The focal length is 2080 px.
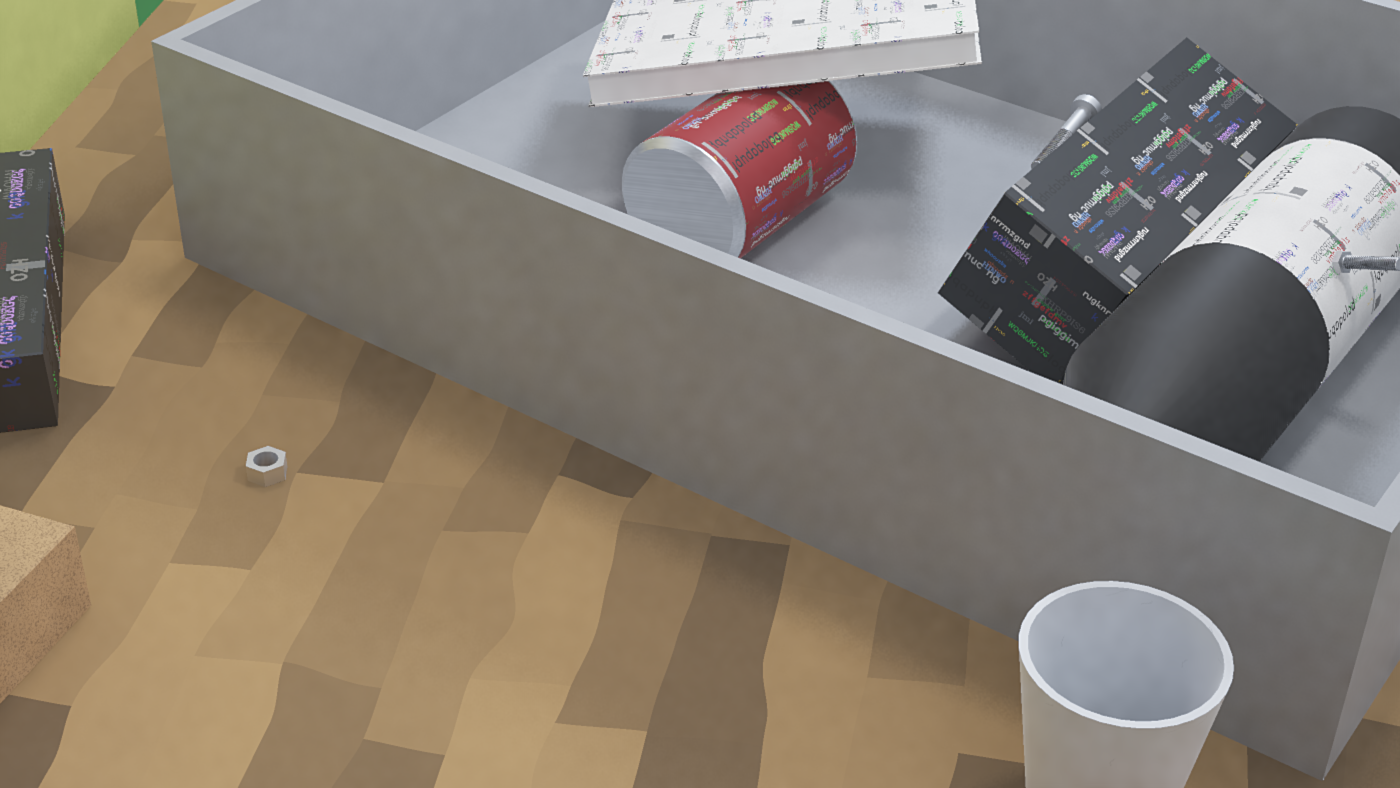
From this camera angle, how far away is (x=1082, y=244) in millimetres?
916

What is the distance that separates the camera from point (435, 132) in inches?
45.06

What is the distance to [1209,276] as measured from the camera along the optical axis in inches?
34.54

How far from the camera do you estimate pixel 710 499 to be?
89.5cm

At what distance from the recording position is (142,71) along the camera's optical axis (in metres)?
1.203

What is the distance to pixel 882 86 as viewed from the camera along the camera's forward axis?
1196 millimetres

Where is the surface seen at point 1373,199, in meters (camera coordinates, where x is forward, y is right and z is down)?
(0.945, 0.306, -0.089)

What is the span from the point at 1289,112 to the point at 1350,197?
0.511ft

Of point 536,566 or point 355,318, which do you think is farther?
point 355,318

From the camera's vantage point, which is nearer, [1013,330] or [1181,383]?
[1181,383]

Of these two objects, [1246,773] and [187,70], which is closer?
[1246,773]

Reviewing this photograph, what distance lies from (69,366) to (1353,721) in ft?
1.923

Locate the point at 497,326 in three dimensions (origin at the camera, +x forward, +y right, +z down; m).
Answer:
(0.923, -0.090, -0.030)

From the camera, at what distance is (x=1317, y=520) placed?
2.338 ft

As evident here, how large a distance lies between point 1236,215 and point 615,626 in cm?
33.6

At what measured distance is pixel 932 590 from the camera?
0.841 metres

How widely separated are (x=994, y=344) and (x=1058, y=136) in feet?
0.341

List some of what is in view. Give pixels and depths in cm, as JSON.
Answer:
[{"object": "can", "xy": [742, 164], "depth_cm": 99.5}, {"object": "bottle", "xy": [1259, 291], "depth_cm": 87.3}]
